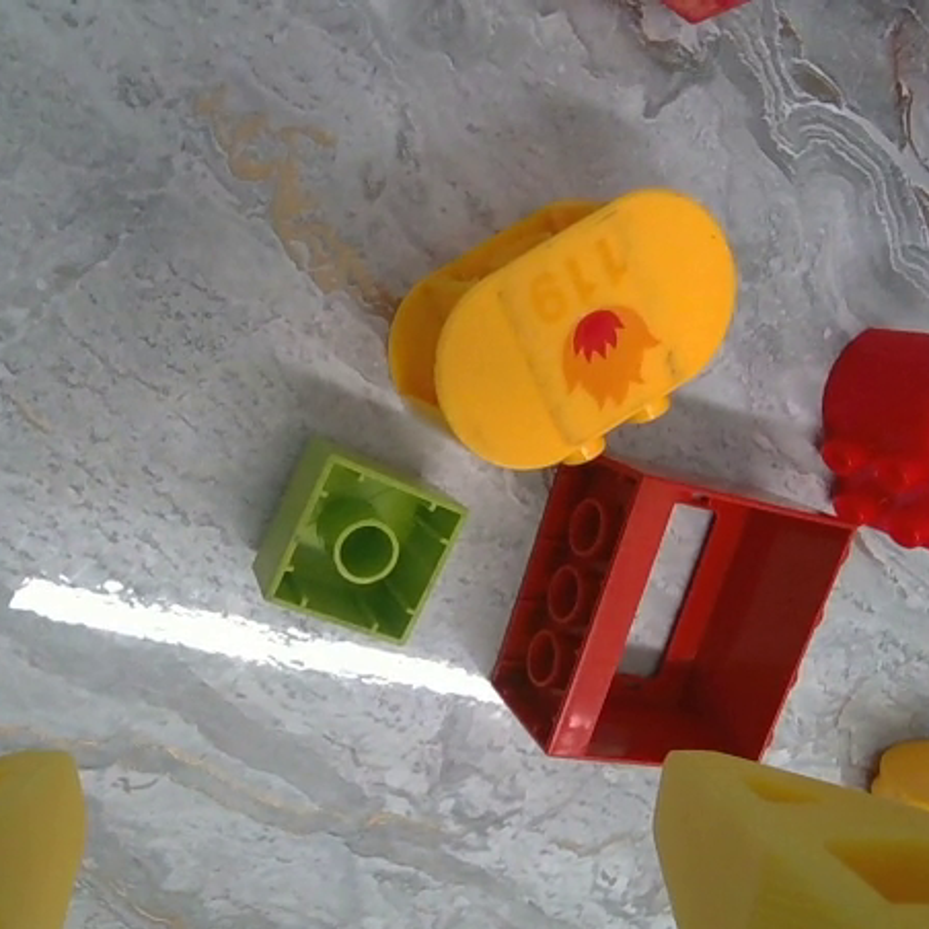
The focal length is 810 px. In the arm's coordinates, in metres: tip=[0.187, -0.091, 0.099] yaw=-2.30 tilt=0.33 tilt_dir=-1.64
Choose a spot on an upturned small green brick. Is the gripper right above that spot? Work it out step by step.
Upturned small green brick: pixel (362, 541)
Where the gripper would land: (277, 591)
Error right in the picture ≈ 0.019 m
Error up in the picture ≈ 0.007 m
Picture right, in the arm's axes = (cos(yaw), sin(yaw)) = (cos(-2.30), sin(-2.30)) = (-0.666, -0.746)
Picture up, in the arm's axes = (-sin(yaw), cos(yaw)) = (0.746, -0.666)
Move = error right × picture right + error up × picture up = 0.019 × (-0.666, -0.746) + 0.007 × (0.746, -0.666) = (-0.007, -0.019) m
Target = tip + move = (0.187, -0.091) + (-0.007, -0.019) = (0.180, -0.110) m
Length of the move = √((-0.007)² + (-0.019)²) = 0.02025 m
Lined up (within 0.02 m)? 0.02025 ≥ 0.02, so no
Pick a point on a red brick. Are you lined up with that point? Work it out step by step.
Red brick: pixel (913, 436)
Where the gripper would land: (277, 591)
Error right in the picture ≈ 0.144 m
Error up in the picture ≈ 0.025 m
Picture right, in the arm's axes = (cos(yaw), sin(yaw)) = (cos(-2.30), sin(-2.30)) = (-0.666, -0.746)
Picture up, in the arm's axes = (-sin(yaw), cos(yaw)) = (0.746, -0.666)
Move = error right × picture right + error up × picture up = 0.144 × (-0.666, -0.746) + 0.025 × (0.746, -0.666) = (-0.077, -0.124) m
Target = tip + move = (0.187, -0.091) + (-0.077, -0.124) = (0.110, -0.215) m
Length of the move = √((-0.077)² + (-0.124)²) = 0.146 m
Lined up (within 0.02 m)? 0.146 ≥ 0.02, so no
